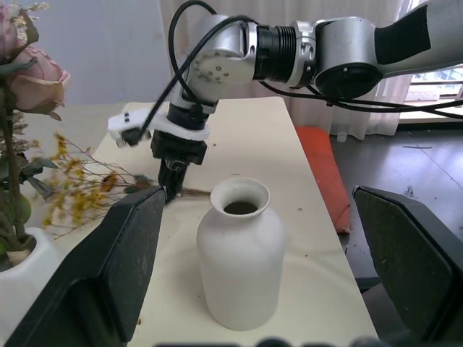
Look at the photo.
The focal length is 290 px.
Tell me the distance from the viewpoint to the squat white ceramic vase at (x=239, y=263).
The depth of the squat white ceramic vase at (x=239, y=263) is 21.8cm.
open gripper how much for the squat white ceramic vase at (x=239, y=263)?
Width-wise, the squat white ceramic vase at (x=239, y=263) comes in at 7.0cm.
